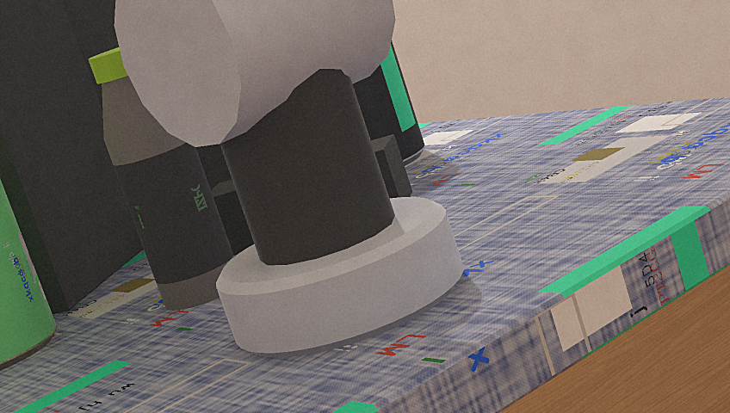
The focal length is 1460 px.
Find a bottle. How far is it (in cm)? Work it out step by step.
Location: (162, 192)
Edge pixels: (114, 48), (207, 302)
Size in the image = √((207 − 114)² + (302 − 48)²) = 270 px
True size ≈ 13.7 cm
Depth = focal length × true size / size in the image = 1460 × 13.7 / 270 = 74.1 cm
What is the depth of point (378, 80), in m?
0.91
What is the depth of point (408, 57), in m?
3.58
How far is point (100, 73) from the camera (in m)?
0.73
